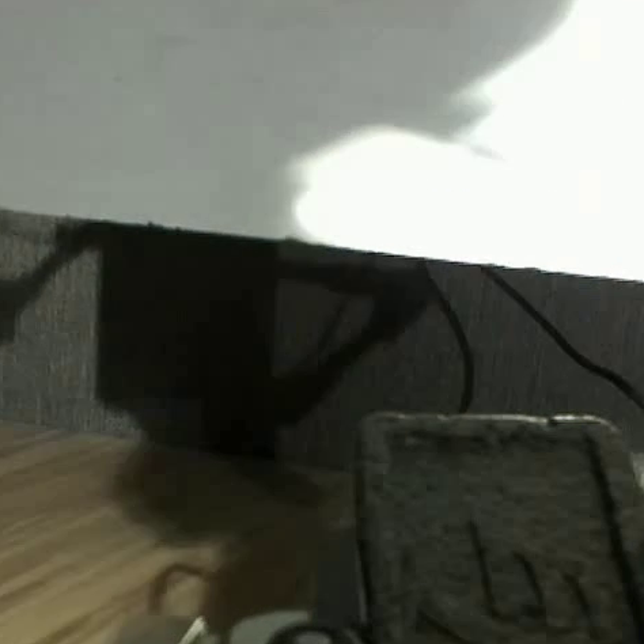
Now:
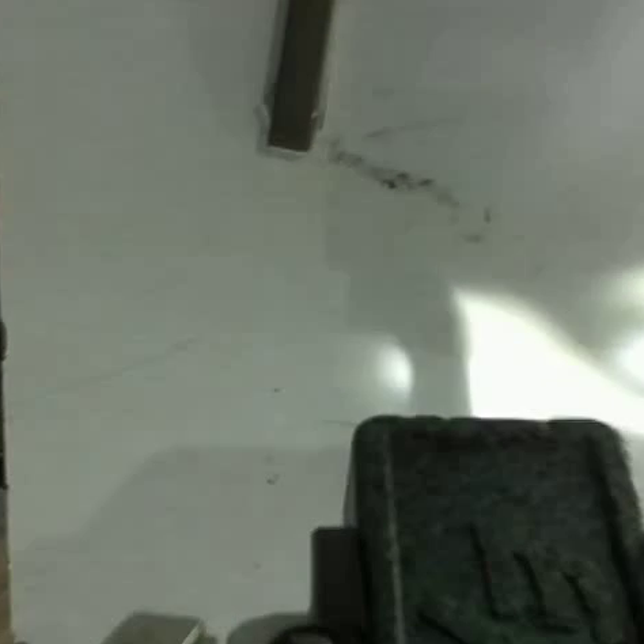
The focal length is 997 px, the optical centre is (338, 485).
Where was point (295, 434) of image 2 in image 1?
[139, 48]
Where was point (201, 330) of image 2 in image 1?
out of view
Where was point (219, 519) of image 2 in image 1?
[93, 109]
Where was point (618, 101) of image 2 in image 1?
out of view
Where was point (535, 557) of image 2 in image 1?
moved
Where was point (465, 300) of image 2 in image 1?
out of view
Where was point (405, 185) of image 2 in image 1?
out of view
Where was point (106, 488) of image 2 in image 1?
[29, 91]
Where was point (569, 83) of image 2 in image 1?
out of view
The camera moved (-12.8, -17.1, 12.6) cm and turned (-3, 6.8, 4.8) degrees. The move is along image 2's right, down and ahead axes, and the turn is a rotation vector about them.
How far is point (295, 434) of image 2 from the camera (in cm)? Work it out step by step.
In image 1: (139, 48)
Lens distortion: small
Corrected for the turn = (139, 48) rotated by (3, -6.8, -4.8) degrees = (-35, -8)
Shift in y = -8 − 434 = -442 px
Pixels from centre = -8 − 485 = -493 px
Depth = (focal length × move down − pixels from centre × move ahead) / shift = (997 × (-17.1) − (-493) × 12.6) / (-442) = (-17048.7 − (-6211.8)) / (-442) = -10836.9 / (-442) = 24.5 cm
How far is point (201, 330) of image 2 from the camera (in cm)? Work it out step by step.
In image 1: out of view, so can't triangulate
Estimated depth ≈ 24.3 cm
